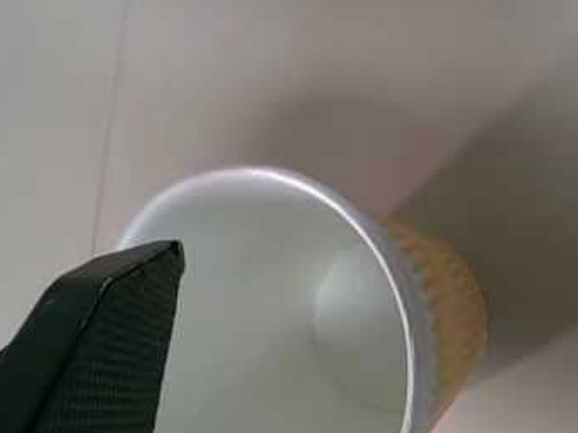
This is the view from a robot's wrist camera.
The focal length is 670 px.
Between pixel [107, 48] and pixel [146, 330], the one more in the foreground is pixel [146, 330].
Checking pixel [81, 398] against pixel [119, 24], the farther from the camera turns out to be pixel [119, 24].
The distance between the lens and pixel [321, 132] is 21.7 centimetres.
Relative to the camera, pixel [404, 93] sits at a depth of 20.2 centimetres.
